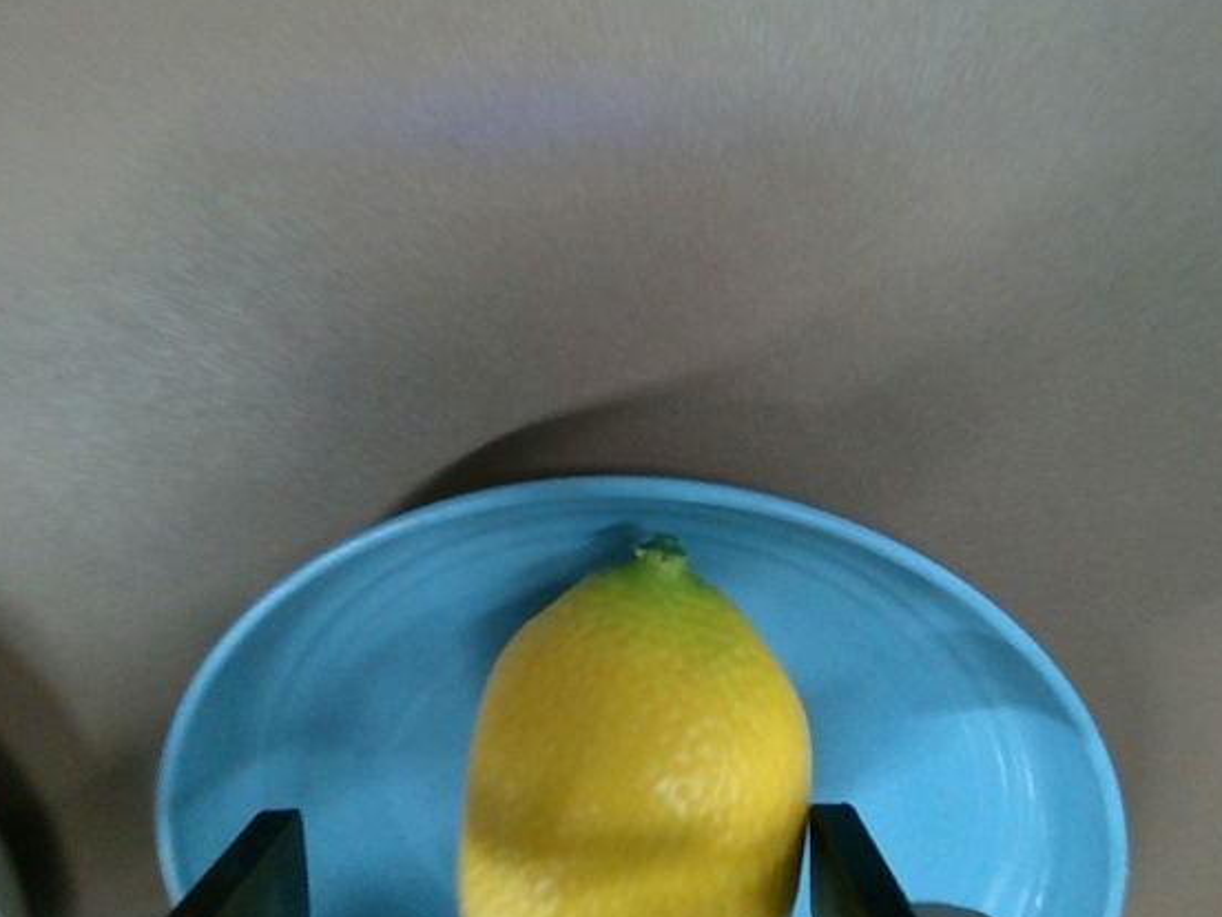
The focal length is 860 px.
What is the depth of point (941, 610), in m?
0.162
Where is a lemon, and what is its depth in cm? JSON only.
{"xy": [643, 767], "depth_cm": 12.8}
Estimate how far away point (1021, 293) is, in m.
0.148
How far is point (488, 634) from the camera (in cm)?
17.8
